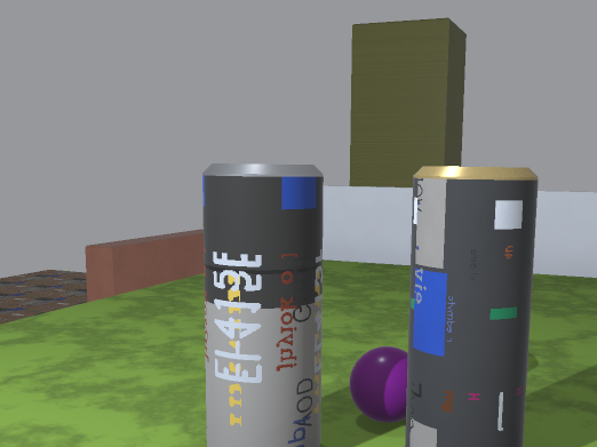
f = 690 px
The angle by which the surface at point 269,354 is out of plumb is 0 degrees.
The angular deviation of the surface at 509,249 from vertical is 0 degrees.
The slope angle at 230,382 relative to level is 90 degrees.
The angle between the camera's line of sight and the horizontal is 5 degrees.
